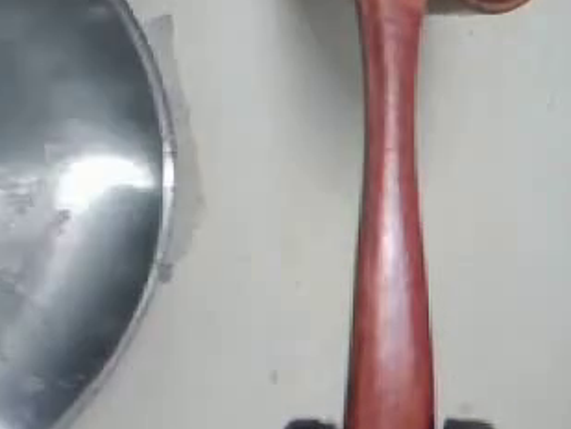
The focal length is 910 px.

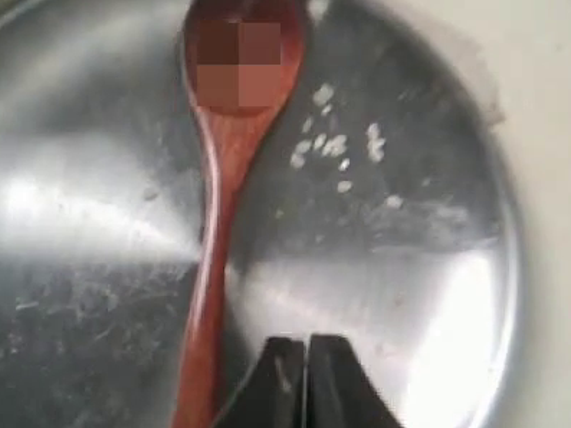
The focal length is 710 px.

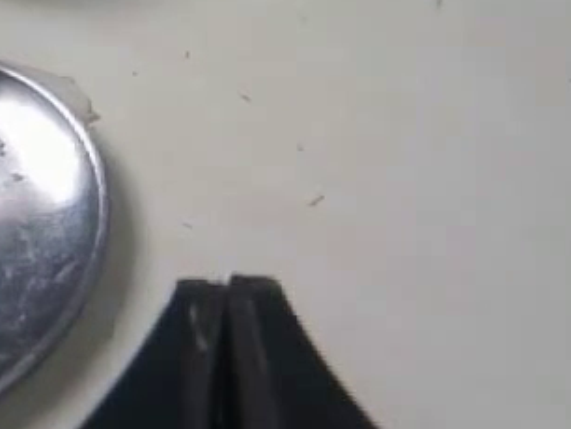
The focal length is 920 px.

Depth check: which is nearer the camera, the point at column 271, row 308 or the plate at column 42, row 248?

The point at column 271, row 308.

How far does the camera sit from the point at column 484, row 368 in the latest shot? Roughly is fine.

Around 39cm.

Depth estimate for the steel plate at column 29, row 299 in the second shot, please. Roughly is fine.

Around 22cm.

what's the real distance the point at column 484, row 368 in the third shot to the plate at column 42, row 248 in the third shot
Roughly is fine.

Around 19cm.

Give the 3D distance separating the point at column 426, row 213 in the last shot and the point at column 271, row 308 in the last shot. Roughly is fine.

Around 33cm.

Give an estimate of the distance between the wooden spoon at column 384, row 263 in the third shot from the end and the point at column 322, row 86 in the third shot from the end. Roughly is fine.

Around 24cm.

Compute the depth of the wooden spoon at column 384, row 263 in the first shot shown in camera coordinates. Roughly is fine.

Around 11cm.

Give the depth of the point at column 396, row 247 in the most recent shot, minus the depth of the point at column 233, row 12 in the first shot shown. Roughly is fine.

10cm.

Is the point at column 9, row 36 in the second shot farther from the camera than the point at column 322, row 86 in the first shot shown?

No.

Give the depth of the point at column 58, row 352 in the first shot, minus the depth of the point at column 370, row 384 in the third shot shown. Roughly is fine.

-8cm.

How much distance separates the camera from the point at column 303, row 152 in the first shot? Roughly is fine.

Around 35cm.

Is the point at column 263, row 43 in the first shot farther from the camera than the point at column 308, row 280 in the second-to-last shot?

Yes.

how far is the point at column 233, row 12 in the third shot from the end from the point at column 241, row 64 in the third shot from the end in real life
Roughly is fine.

Around 2cm.

